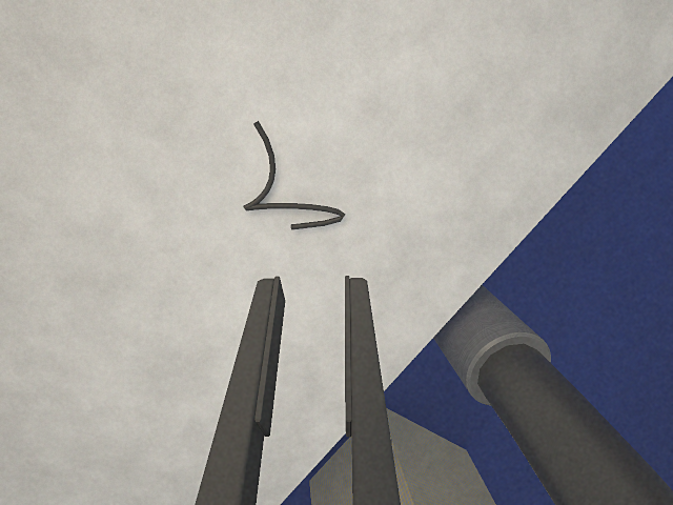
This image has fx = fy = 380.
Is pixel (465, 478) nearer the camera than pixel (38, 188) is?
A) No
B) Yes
A
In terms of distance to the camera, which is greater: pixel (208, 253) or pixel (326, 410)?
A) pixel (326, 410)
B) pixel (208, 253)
A
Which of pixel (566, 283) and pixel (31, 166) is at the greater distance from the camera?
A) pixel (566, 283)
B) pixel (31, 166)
A
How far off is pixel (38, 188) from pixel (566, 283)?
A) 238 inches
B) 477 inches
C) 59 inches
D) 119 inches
C
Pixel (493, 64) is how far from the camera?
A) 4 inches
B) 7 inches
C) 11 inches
C
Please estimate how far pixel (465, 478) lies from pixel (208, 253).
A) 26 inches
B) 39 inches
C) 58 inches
C
